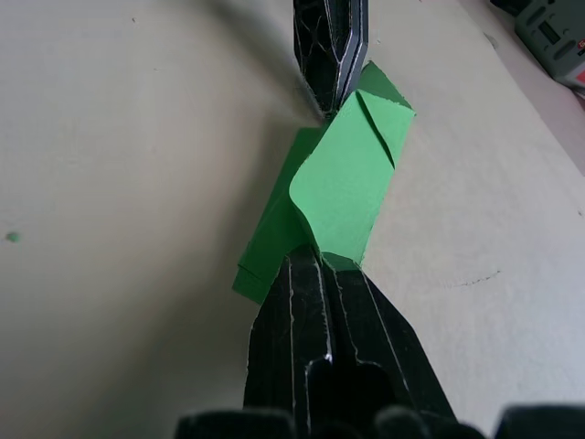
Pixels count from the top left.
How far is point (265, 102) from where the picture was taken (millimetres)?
138
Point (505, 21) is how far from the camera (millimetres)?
375
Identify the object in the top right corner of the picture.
It is a grey device with a small dark display and a bit of red, only partly in view.
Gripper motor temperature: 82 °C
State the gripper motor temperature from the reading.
82 °C
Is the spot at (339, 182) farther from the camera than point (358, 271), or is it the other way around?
spot at (339, 182)
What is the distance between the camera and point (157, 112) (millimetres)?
111
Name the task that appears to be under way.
Folding or handling green paper
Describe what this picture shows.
Black gripper fingers are at a folded piece of green paper on a pale surface, with part of a grey device in the top right corner.
